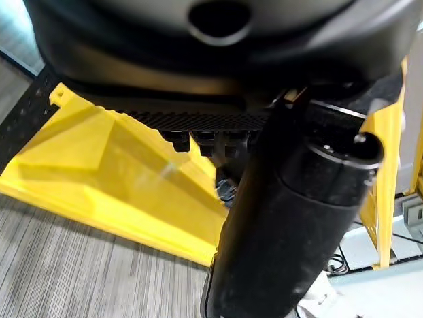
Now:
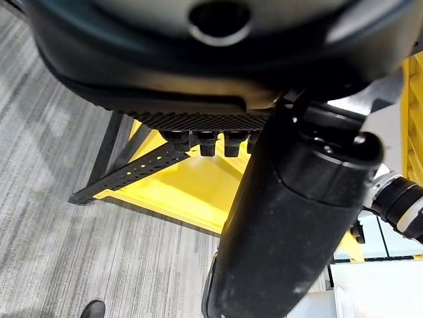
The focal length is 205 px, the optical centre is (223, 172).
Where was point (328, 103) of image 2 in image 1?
moved
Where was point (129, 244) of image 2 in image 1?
[30, 263]
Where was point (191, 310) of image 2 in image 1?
out of view
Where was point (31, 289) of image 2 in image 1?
out of view
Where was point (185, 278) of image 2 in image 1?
[114, 310]
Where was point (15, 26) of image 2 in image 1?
out of view
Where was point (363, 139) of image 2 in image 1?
on the gripper
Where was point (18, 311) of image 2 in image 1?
out of view
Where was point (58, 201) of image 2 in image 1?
out of view
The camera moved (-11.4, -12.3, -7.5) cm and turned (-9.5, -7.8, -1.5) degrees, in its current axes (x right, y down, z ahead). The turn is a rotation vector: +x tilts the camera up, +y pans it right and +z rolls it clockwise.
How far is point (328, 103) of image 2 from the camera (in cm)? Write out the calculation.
Match in image 1: it moved, so can't triangulate
Estimated depth: about 5.7 cm
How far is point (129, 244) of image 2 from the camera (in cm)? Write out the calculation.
Match in image 1: (30, 263)
Lens distortion: small
Corrected for the turn = (30, 263) rotated by (9.5, 7.8, 1.5) degrees = (83, 214)
Shift in x = 83 - 129 = -46 px
Pixels from centre = 83 - 223 = -140 px
Depth = (focal length * move right - pixels from centre * move ahead) / shift = (205 * (-11.4) - (-140) * (-7.5)) / (-46) = (-2337 - 1050) / (-46) = -3387 / (-46) = 73.6 cm
